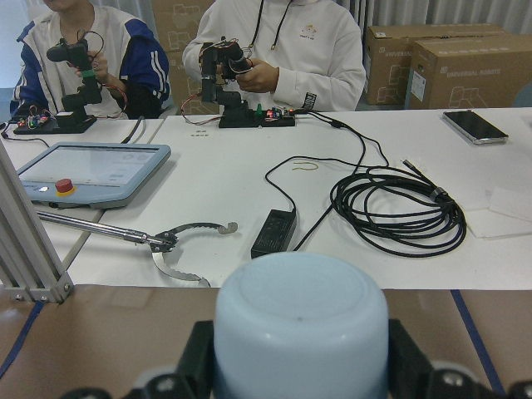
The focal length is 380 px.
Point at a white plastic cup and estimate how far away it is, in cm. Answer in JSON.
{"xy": [302, 319], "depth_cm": 11.6}
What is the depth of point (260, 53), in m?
1.240
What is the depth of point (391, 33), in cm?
263.3
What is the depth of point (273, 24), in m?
1.228
